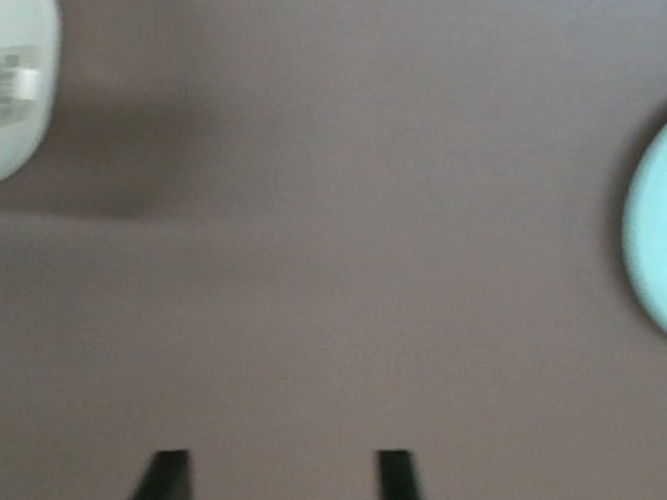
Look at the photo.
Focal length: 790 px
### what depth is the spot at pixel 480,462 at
56.3cm.

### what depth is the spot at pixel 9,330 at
54.5cm.

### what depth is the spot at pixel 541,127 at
49.9cm.

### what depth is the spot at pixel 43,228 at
52.5cm.

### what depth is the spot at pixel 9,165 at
45.1cm.

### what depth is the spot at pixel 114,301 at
53.8cm.

